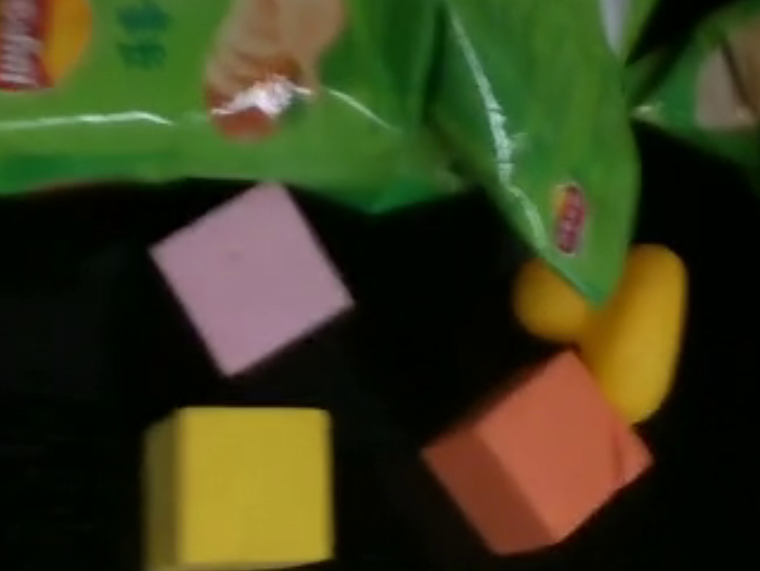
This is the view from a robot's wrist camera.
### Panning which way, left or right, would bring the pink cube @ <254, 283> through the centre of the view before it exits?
Left

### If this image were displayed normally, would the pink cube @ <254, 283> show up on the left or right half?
Left

